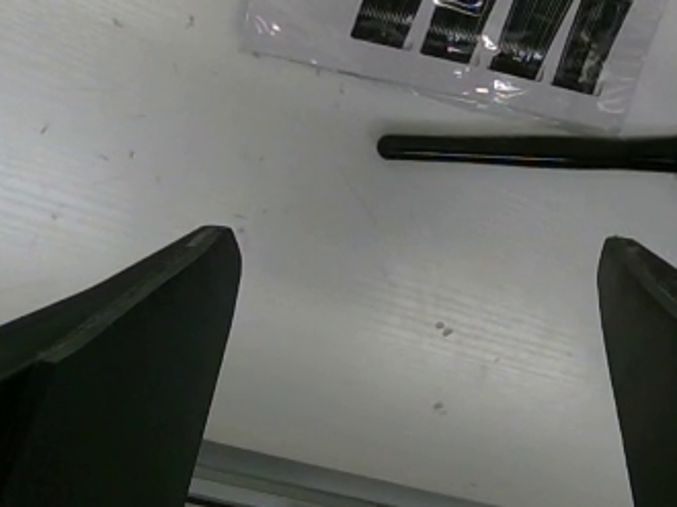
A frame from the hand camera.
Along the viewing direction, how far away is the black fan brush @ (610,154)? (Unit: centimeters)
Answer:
35.4
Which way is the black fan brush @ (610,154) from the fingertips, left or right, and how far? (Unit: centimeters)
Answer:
right by 7.7
